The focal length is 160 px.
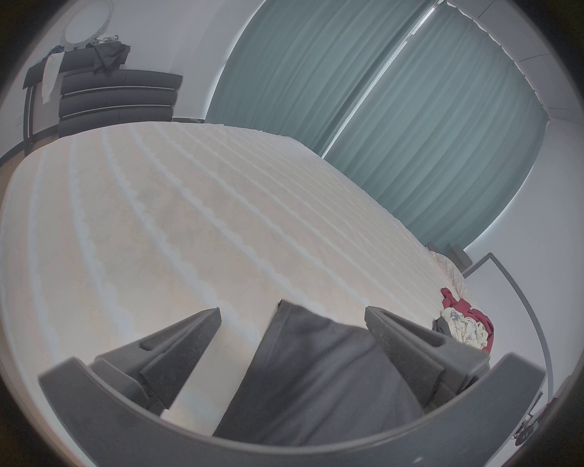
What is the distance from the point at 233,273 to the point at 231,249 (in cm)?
3.5

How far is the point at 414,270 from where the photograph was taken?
0.520m

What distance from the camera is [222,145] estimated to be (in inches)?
16.20

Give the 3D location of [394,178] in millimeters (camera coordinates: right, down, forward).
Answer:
(916, -491, 1216)

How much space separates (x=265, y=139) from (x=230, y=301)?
798 millimetres

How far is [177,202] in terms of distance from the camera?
0.195 metres

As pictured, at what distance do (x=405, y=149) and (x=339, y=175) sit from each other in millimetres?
731

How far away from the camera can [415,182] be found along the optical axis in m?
1.146

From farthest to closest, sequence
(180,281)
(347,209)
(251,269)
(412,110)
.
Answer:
(412,110), (347,209), (251,269), (180,281)

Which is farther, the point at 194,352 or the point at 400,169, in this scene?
the point at 400,169

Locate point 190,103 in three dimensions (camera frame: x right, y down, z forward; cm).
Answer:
(-129.2, -166.0, 143.5)

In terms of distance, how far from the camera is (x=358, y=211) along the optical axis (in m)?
0.620

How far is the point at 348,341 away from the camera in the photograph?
0.557 feet

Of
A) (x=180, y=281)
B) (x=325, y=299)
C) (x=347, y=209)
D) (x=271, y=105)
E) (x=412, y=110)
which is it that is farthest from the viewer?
(x=271, y=105)

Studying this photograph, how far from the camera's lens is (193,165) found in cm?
27.3

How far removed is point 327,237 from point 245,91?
1918 millimetres

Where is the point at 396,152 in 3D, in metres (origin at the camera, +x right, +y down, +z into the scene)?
(0.900, -0.694, 1.112)

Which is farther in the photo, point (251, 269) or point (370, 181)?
point (370, 181)

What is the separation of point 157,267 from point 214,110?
2.299 meters

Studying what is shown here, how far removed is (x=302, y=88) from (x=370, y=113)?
657mm

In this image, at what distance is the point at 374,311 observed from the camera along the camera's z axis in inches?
3.31

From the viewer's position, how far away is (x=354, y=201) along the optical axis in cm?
70.9

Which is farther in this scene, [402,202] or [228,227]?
[402,202]
